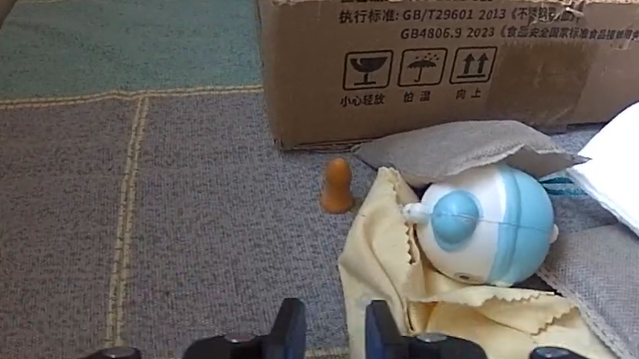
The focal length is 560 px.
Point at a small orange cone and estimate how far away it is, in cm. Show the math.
Location: (336, 186)
Edges: (337, 157), (337, 214)
Span in the image = 214 - 157 = 57 px
Real span ~ 2.4 cm
Depth = focal length * real span / span in the image = 560 * 2.4 / 57 = 23.6 cm
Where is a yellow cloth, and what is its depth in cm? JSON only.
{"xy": [394, 276], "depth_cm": 18.6}
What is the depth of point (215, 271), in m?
0.205
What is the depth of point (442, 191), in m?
0.186
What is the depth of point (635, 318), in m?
0.174
